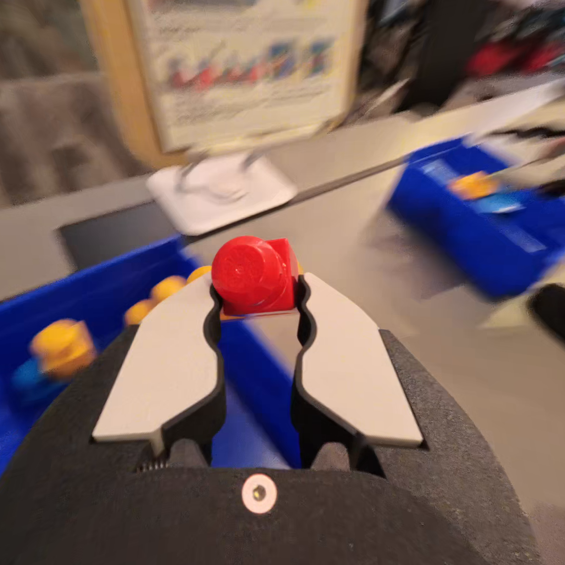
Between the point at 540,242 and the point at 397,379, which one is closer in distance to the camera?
the point at 397,379

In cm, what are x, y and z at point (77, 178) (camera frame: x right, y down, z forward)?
(-109.5, -54.6, 146.3)

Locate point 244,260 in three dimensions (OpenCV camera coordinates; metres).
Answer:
(-0.015, -0.008, 0.105)

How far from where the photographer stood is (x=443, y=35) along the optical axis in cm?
121.8

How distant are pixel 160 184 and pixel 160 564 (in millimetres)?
538

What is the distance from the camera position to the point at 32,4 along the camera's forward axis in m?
2.686

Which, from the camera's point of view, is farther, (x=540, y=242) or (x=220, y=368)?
(x=540, y=242)

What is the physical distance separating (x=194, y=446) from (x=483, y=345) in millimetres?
506

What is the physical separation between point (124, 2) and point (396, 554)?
1.259 ft

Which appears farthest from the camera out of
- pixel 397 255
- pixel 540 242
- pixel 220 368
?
pixel 540 242

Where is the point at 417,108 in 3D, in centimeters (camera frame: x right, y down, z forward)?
(52.6, -68.3, 120.5)

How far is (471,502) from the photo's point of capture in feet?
0.175

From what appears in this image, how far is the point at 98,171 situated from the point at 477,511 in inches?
75.80

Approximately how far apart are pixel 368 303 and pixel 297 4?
385 mm

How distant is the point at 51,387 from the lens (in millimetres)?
246

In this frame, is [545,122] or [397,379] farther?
[545,122]

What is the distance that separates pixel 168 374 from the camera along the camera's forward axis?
0.073 m

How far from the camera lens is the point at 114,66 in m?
0.264

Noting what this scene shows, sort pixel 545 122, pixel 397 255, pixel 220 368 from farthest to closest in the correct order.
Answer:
1. pixel 397 255
2. pixel 545 122
3. pixel 220 368

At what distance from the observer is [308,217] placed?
1.749ft

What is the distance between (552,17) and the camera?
3.810 metres

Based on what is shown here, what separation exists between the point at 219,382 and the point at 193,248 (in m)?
0.387

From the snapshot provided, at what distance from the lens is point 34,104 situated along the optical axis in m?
1.773
